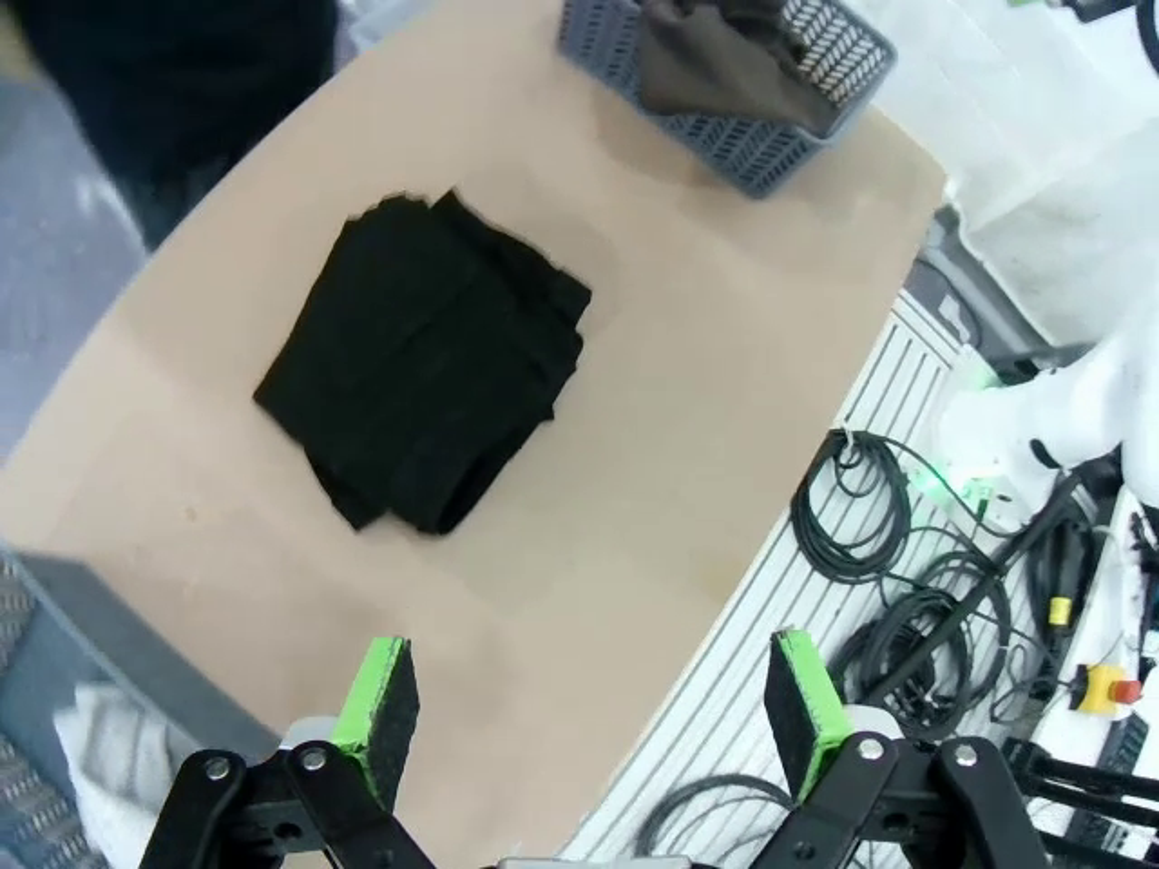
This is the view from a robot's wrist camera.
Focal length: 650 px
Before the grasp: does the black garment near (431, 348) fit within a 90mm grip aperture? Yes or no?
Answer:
no
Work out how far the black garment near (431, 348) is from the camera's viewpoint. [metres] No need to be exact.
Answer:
I'd estimate 0.44m.
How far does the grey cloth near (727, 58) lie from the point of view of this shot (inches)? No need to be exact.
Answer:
18in, roughly.
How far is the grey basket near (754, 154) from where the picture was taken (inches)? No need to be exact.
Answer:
About 22in from the camera.
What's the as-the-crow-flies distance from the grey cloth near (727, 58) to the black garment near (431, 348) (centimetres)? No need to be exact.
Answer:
Roughly 32cm in a straight line.
